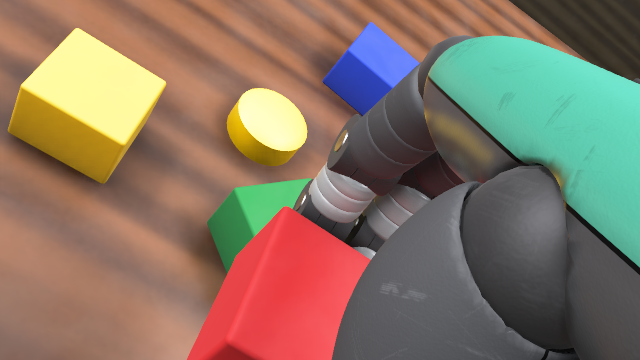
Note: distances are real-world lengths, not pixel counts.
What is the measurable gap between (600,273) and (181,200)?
29.9cm

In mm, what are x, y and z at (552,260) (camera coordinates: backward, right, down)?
(-89, 34, 12)

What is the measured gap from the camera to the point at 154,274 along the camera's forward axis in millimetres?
321

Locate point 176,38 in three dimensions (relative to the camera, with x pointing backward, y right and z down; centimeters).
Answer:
(-42.6, -10.0, -9.9)

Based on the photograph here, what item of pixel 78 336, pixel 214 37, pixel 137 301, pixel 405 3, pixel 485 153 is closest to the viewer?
pixel 485 153

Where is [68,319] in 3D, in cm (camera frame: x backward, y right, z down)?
(-28.5, -11.8, 6.5)

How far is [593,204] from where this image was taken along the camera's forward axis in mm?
85

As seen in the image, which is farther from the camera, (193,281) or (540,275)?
(193,281)

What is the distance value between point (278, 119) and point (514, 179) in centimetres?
31.3

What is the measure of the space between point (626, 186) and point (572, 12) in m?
2.112

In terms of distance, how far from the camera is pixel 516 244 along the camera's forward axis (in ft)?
0.300

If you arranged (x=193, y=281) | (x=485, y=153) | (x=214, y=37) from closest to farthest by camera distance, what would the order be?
(x=485, y=153) → (x=193, y=281) → (x=214, y=37)

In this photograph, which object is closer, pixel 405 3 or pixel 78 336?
pixel 78 336

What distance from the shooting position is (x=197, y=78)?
41.6 centimetres

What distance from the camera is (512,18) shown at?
77.2 centimetres

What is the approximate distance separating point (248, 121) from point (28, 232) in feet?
0.486

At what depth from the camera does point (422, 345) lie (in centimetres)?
10.0

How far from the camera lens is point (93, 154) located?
0.316 meters

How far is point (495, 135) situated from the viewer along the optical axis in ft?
0.368

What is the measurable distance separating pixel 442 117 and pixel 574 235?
5.4 centimetres

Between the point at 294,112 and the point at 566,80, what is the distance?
1.035 feet

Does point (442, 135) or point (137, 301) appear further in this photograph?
point (137, 301)

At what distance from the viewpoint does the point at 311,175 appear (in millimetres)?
424
